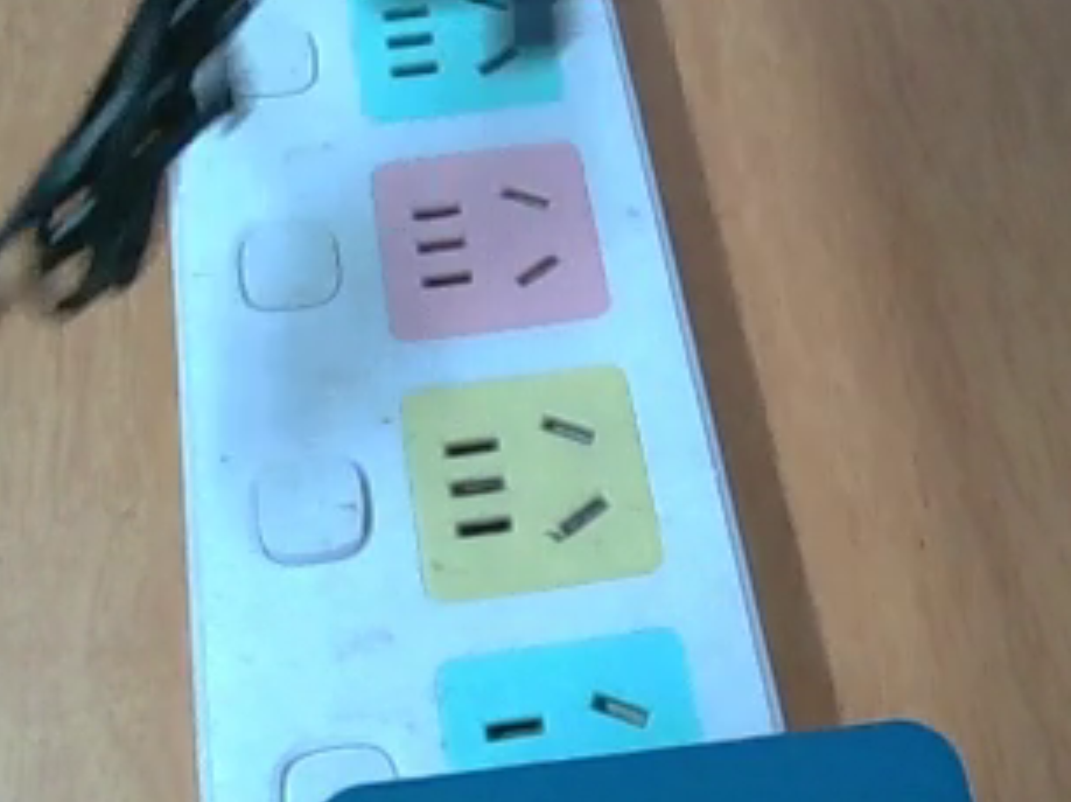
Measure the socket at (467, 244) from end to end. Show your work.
Physical size ≈ 3.3 cm
Edges: (384, 255), (592, 228)
Size in the image = sqrt((592 - 384)^2 + (255 - 228)^2) = 210 px
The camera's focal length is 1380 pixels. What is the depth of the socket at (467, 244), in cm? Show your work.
Distance = focal length * physical size / size in the image = 1380 * 3.3 / 210 = 21.7 cm
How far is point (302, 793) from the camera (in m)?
0.179
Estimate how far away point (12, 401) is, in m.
0.238
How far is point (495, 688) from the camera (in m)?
0.184
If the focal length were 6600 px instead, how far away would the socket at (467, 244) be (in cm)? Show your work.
Distance = focal length * physical size / size in the image = 6600 * 3.3 / 210 = 103.7 cm
